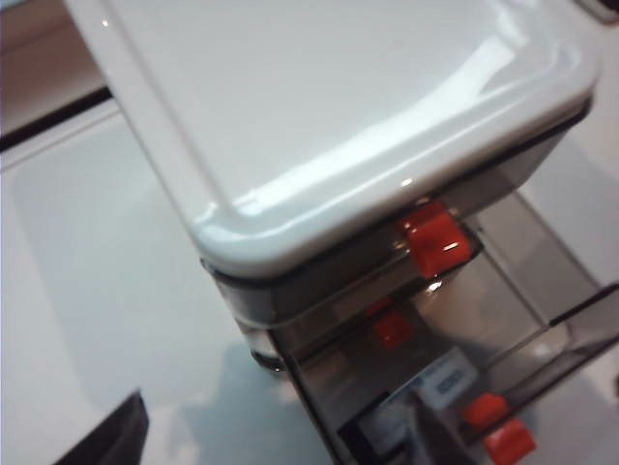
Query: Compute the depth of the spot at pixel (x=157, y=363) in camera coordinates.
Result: Estimated at 24.3 cm.
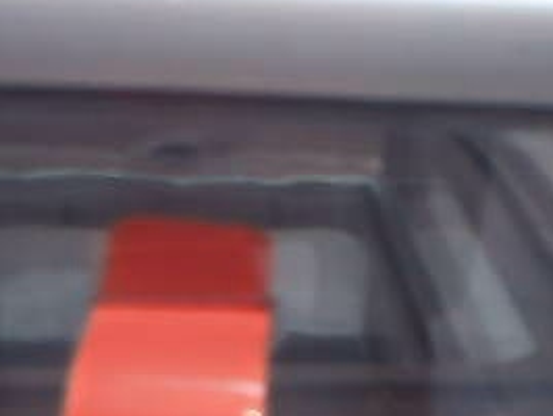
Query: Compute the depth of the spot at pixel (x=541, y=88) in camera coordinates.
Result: Estimated at 8.7 cm.
